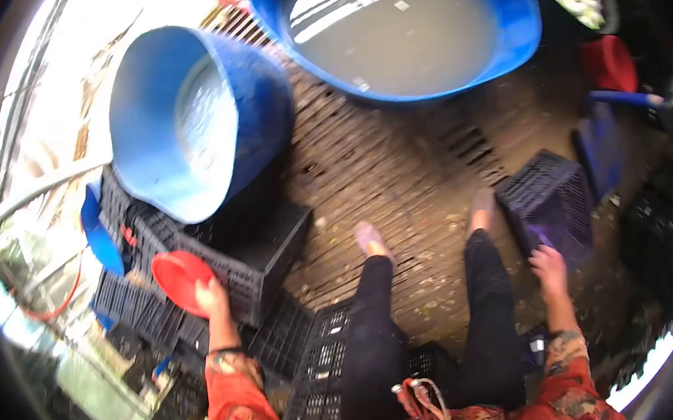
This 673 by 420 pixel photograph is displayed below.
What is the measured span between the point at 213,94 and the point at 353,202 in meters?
0.721

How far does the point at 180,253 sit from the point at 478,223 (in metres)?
0.964

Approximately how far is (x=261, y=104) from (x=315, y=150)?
324 millimetres

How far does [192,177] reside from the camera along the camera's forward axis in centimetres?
81.0

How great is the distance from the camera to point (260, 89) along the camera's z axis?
0.539 m

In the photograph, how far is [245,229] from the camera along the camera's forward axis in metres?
0.980

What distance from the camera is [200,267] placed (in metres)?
0.506

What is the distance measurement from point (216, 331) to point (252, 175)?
1.326ft

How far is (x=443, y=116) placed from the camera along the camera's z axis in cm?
70.8

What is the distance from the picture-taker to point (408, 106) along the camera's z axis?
711mm

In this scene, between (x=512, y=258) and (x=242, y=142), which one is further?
(x=512, y=258)

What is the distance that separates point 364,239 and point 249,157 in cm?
54.2

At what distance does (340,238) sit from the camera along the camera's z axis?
0.964m

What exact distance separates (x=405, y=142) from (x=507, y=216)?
19.41 inches

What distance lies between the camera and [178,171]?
82.1 cm

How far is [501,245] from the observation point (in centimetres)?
80.6

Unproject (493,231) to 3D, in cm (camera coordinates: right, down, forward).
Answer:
(61.7, 8.6, 79.1)

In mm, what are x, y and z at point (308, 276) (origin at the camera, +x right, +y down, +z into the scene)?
(-132, 312, 1079)

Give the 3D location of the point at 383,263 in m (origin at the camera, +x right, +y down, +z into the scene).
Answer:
(0.163, 0.185, 0.802)
